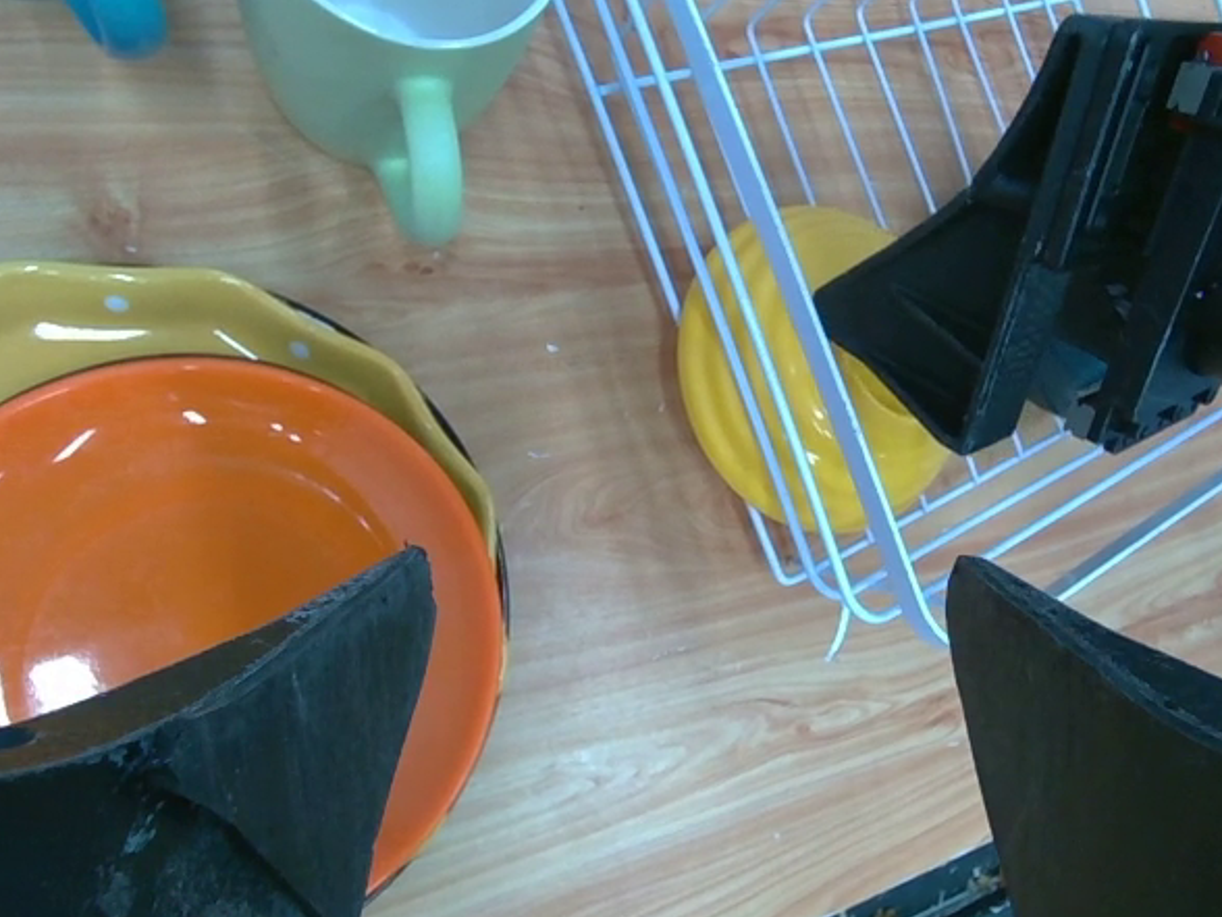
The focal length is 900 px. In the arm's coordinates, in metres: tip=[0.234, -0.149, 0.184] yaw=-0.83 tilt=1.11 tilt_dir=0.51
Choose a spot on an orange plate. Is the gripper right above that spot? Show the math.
Orange plate: at (158, 500)
Going straight down, the gripper lands at: (507, 591)
Offset right in the picture: about -0.092 m
Offset up in the picture: about 0.021 m
Picture right, in the arm's axes = (cos(yaw), sin(yaw)) = (cos(-0.83), sin(-0.83)) = (0.675, -0.738)
Picture up, in the arm's axes = (-sin(yaw), cos(yaw)) = (0.738, 0.675)
Move = offset right * picture right + offset up * picture up = -0.092 * (0.675, -0.738) + 0.021 * (0.738, 0.675) = (-0.047, 0.082) m
New position = tip + move = (0.234, -0.149) + (-0.047, 0.082) = (0.187, -0.067) m
Distance to move = sqrt((-0.047)^2 + 0.082^2) = 0.095 m
Lined up (within 0.02 m)? 0.095 >= 0.02, so no
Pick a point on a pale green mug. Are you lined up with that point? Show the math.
Pale green mug: at (385, 36)
Going straight down, the gripper lands at: (507, 591)
Offset right in the picture: about -0.049 m
Offset up in the picture: about 0.129 m
Picture right, in the arm's axes = (cos(yaw), sin(yaw)) = (cos(-0.83), sin(-0.83)) = (0.675, -0.738)
Picture up, in the arm's axes = (-sin(yaw), cos(yaw)) = (0.738, 0.675)
Move = offset right * picture right + offset up * picture up = -0.049 * (0.675, -0.738) + 0.129 * (0.738, 0.675) = (0.062, 0.123) m
New position = tip + move = (0.234, -0.149) + (0.062, 0.123) = (0.296, -0.026) m
Distance to move = sqrt(0.062^2 + 0.123^2) = 0.138 m
Lined up (within 0.02 m)? 0.138 >= 0.02, so no
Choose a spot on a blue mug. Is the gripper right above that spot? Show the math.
Blue mug: at (102, 1)
Going straight down, the gripper lands at: (507, 591)
Offset right in the picture: about -0.110 m
Offset up in the picture: about 0.133 m
Picture right, in the arm's axes = (cos(yaw), sin(yaw)) = (cos(-0.83), sin(-0.83)) = (0.675, -0.738)
Picture up, in the arm's axes = (-sin(yaw), cos(yaw)) = (0.738, 0.675)
Move = offset right * picture right + offset up * picture up = -0.110 * (0.675, -0.738) + 0.133 * (0.738, 0.675) = (0.024, 0.171) m
New position = tip + move = (0.234, -0.149) + (0.024, 0.171) = (0.258, 0.022) m
Distance to move = sqrt(0.024^2 + 0.171^2) = 0.173 m
Lined up (within 0.02 m)? 0.173 >= 0.02, so no
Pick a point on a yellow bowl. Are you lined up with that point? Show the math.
Yellow bowl: at (832, 233)
Going straight down, the gripper lands at: (507, 591)
Offset right in the picture: about 0.111 m
Offset up in the picture: about 0.130 m
Picture right, in the arm's axes = (cos(yaw), sin(yaw)) = (cos(-0.83), sin(-0.83)) = (0.675, -0.738)
Picture up, in the arm's axes = (-sin(yaw), cos(yaw)) = (0.738, 0.675)
Move = offset right * picture right + offset up * picture up = 0.111 * (0.675, -0.738) + 0.130 * (0.738, 0.675) = (0.171, 0.006) m
New position = tip + move = (0.234, -0.149) + (0.171, 0.006) = (0.405, -0.143) m
Distance to move = sqrt(0.171^2 + 0.006^2) = 0.171 m
Lined up (within 0.02 m)? 0.171 >= 0.02, so no
